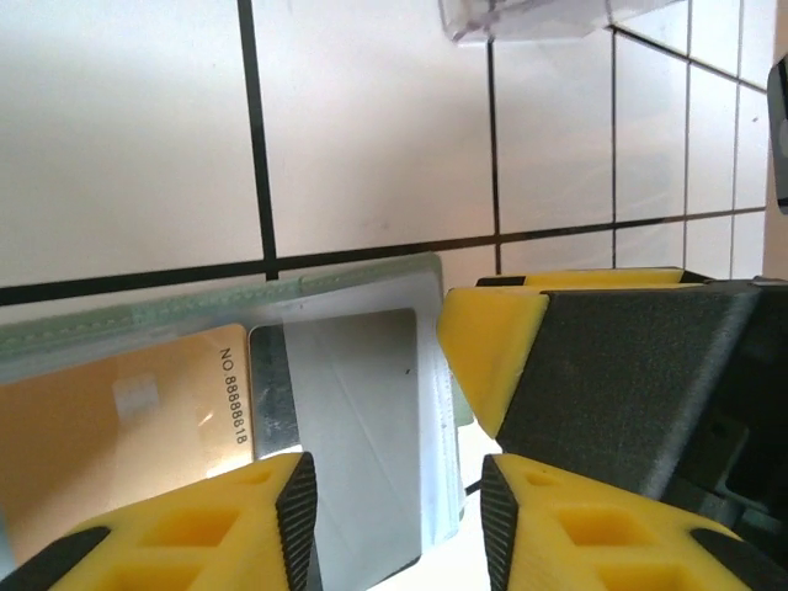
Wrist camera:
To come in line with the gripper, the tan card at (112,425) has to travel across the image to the right.
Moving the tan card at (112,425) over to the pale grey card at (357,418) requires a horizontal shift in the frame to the right.
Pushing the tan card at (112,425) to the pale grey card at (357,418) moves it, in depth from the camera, farther
